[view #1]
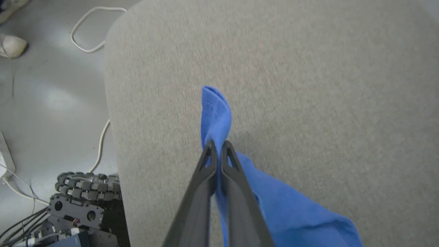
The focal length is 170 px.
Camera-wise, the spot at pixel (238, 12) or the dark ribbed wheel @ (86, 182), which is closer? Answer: the spot at pixel (238, 12)
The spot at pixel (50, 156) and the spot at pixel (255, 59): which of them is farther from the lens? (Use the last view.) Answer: the spot at pixel (50, 156)
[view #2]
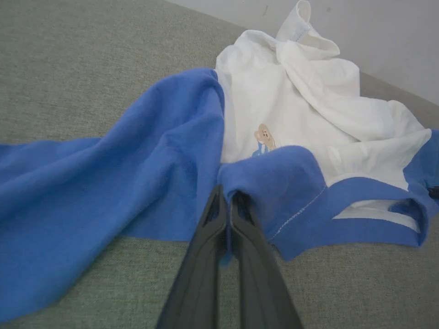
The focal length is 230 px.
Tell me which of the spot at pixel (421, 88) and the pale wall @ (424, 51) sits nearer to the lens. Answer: the pale wall @ (424, 51)
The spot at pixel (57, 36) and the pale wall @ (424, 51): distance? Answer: 73.0 cm
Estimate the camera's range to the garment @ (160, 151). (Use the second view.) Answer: 14.6 cm
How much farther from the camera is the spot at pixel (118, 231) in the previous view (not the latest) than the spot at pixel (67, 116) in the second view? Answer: 21.4 cm
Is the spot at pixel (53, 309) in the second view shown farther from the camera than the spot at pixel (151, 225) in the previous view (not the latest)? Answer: no
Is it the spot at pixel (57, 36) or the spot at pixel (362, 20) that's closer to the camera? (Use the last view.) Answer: the spot at pixel (57, 36)
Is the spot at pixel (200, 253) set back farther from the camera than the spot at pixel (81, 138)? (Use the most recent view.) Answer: no
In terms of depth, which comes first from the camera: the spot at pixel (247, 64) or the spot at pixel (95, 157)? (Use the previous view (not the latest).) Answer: the spot at pixel (247, 64)
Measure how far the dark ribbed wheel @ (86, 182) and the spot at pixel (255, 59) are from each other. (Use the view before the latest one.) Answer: 45.5 cm
